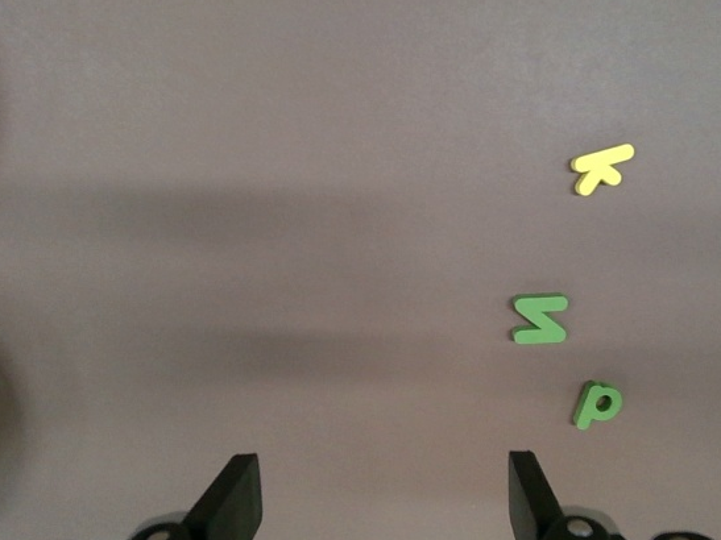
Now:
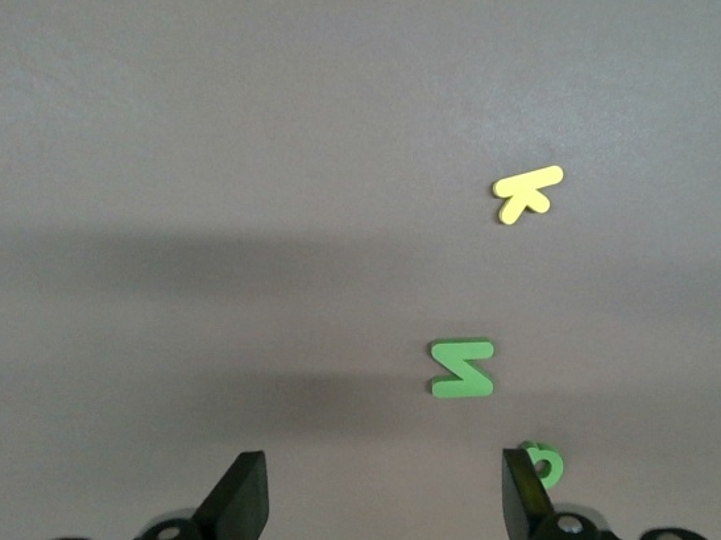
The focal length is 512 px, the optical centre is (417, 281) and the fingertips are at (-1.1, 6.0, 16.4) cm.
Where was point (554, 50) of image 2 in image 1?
[629, 40]
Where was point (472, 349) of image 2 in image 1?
[549, 303]
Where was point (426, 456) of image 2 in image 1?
[505, 393]
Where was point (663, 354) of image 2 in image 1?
[716, 307]
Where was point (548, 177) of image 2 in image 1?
[621, 154]
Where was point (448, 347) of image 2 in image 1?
[528, 301]
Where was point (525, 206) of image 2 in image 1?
[599, 179]
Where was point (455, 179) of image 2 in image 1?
[538, 156]
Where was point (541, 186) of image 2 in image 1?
[614, 162]
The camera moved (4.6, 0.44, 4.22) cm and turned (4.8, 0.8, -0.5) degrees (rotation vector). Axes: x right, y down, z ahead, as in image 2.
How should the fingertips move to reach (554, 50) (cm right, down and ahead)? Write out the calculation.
In image 1: (629, 40)
Lens distortion: small
Without the rotation = (629, 40) rotated by (-4.8, -0.8, 0.5) degrees = (615, 93)
Disparity in x = 615 - 554 = 61 px
Pixels from centre = 615 - 417 = 198 px
Depth = (focal length × move right - pixels from centre × move ahead) / disparity = (512 × 4.6 - 198 × 4.22) / 61 = (2355.2 - 835.56) / 61 = 1519.64 / 61 = 24.9 cm
Right of the camera = (x - centre x) × depth / focal length = (554 - 417) × 24.9 / 512 = 6.7 cm
Down from the camera = (y - centre y) × depth / focal length = (50 - 281) × 24.9 / 512 = -11.2 cm
Offset = (right, down, depth) - fingertips = (6.7, -11.2, 24.9) - (-1.1, 6.0, 16.4) = (7.8, -17.2, 8.5) cm
Is that point where the fingertips would close? no
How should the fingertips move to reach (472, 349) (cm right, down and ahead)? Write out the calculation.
In image 1: (549, 303)
Lens distortion: small
Without the rotation = (549, 303) rotated by (-4.8, -0.8, 0.5) degrees = (542, 347)
Disparity in x = 542 - 472 = 70 px
Pixels from centre = 542 - 417 = 125 px
Depth = (focal length × move right - pixels from centre × move ahead) / disparity = (512 × 4.6 - 125 × 4.22) / 70 = (2355.2 - 527.5) / 70 = 1827.7 / 70 = 26.1 cm
Right of the camera = (x - centre x) × depth / focal length = (472 - 417) × 26.1 / 512 = 2.8 cm
Down from the camera = (y - centre y) × depth / focal length = (349 - 281) × 26.1 / 512 = 3.5 cm
Offset = (right, down, depth) - fingertips = (2.8, 3.5, 26.1) - (-1.1, 6.0, 16.4) = (3.9, -2.5, 9.7) cm
Is that point where the fingertips would close? no
